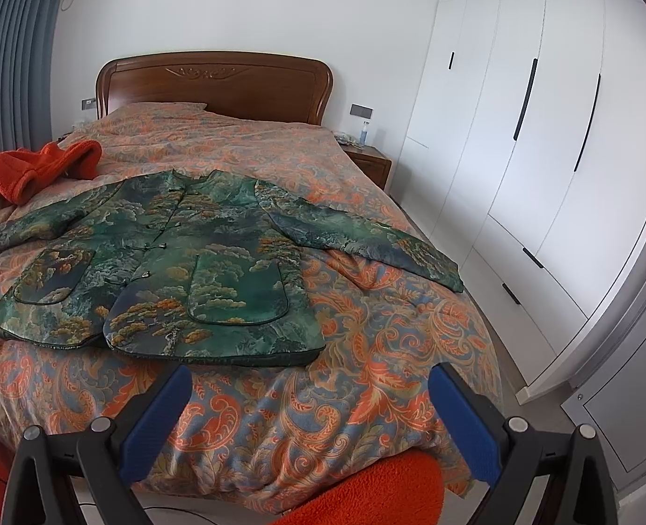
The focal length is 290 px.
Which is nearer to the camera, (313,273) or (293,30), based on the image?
(313,273)

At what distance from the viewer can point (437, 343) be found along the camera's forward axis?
43.2cm

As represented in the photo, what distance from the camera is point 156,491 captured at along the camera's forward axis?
23.1 centimetres

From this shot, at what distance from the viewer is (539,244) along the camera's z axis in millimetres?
1110

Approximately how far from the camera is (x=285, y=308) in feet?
1.31

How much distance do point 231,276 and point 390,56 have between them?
7.921 feet

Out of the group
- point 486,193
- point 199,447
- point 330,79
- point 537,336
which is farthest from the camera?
point 330,79

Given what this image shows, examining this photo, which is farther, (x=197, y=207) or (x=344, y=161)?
(x=344, y=161)

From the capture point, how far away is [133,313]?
1.048 feet

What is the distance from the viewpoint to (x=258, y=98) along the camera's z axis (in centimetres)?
186.3

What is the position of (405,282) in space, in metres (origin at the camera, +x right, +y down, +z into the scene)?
(0.161, 0.038, 0.543)

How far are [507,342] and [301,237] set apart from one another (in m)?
1.31

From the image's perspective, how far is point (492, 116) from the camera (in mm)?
1391

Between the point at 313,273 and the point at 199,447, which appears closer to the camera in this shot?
the point at 199,447

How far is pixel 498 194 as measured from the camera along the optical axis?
4.588 ft

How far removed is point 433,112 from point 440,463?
92.18 inches

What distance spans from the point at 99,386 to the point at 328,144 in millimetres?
1567

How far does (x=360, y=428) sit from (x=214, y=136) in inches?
59.99

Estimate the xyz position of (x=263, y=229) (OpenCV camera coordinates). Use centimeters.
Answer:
(-12.0, -6.6, 57.1)

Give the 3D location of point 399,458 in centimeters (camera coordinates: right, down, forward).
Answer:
(10.3, 25.0, 30.0)

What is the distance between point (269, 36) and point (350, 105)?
88.9cm

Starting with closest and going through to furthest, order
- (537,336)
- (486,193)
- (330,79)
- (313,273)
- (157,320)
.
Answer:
(157,320) < (313,273) < (537,336) < (486,193) < (330,79)

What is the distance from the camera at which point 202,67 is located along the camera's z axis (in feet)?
5.26
